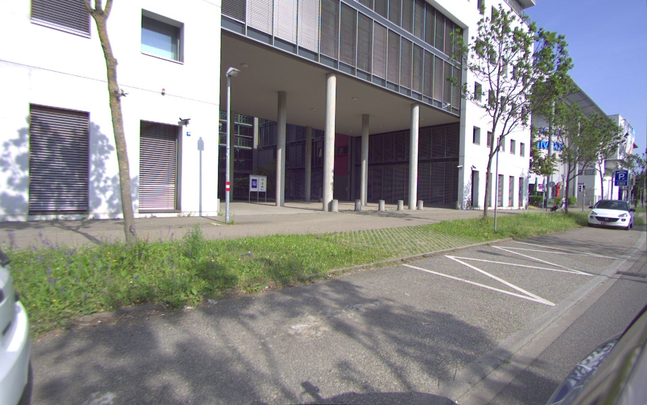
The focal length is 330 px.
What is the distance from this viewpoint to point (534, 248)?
967 cm

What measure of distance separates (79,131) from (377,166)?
27974mm

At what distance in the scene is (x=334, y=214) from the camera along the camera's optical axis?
15.6 meters

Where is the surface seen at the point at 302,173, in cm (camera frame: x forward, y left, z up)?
(4402, 223, 311)

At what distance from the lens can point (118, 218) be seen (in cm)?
1032

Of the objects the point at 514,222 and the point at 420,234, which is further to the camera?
the point at 514,222

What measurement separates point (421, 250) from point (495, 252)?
7.82 ft

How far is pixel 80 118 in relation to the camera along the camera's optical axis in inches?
393

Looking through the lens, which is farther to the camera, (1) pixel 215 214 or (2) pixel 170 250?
(1) pixel 215 214

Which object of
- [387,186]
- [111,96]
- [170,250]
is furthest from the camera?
[387,186]

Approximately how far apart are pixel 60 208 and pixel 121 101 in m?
6.91

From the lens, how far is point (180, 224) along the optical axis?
31.6 ft

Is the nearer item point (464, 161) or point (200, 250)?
point (200, 250)

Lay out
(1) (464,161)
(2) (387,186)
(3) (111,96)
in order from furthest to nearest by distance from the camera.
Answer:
(2) (387,186) > (1) (464,161) > (3) (111,96)

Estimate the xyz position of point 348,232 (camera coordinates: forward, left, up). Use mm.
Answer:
(9765, -869, -951)

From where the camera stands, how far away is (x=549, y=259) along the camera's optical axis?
321 inches

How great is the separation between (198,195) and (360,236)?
21.0 ft

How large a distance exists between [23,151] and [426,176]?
92.1 feet

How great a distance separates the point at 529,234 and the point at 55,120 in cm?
1595

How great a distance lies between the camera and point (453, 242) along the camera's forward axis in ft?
31.0

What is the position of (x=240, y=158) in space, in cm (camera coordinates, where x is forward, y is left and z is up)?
(5103, 1196, 585)

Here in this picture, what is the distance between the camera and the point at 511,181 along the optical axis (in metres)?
32.1

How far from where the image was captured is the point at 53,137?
9854 millimetres
